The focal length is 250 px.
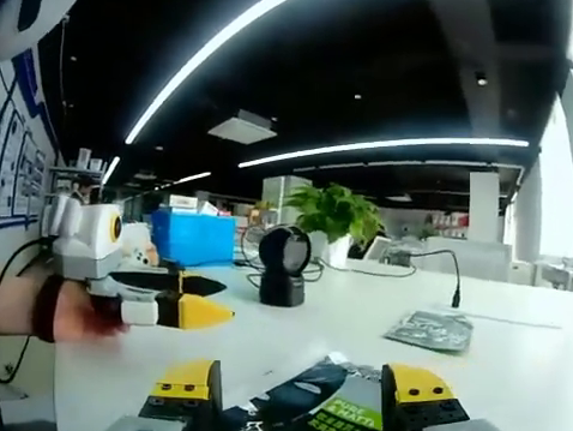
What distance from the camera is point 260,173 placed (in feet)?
19.481

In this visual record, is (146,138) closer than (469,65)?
No

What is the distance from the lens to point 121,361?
173mm

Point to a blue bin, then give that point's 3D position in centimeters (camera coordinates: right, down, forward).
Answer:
[192, 237], at (-25.7, 5.4, 65.9)

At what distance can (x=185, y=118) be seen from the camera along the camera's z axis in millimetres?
4060

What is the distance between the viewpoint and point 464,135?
3.161m

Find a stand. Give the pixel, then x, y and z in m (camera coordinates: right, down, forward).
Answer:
(283, 267), at (-0.005, 0.085, 0.415)

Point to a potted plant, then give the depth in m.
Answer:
(332, 215), 0.885 m

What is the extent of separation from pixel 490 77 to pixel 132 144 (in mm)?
6631

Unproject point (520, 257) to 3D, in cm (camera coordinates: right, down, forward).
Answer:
(443.6, 66.2, 326.0)

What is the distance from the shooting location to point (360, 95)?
3028 millimetres

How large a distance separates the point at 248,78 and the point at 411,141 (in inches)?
106.22

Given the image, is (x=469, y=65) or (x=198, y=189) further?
(x=198, y=189)

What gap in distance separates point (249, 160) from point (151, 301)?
565.6cm

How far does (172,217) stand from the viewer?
612 millimetres

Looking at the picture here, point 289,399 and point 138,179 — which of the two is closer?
point 289,399

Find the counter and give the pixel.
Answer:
[537, 367]

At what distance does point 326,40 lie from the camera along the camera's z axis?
7.010 feet

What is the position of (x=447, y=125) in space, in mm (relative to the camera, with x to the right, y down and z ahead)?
(2358, -1435, 3103)

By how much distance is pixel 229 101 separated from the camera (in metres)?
3.567

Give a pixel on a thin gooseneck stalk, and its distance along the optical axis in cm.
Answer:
(457, 297), 40.9 cm

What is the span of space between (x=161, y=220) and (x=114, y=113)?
4512mm
